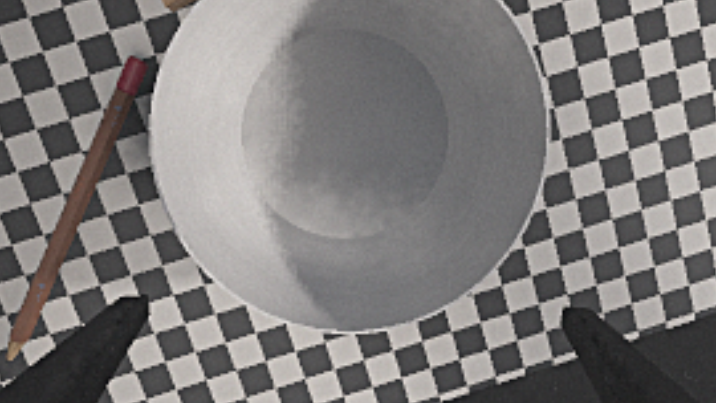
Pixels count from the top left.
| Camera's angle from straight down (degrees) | 11° |
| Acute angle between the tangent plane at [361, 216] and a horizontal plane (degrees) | 0° |
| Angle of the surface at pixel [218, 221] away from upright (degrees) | 28° |
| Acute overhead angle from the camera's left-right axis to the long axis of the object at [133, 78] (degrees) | 64° |
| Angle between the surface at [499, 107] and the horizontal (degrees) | 62° |
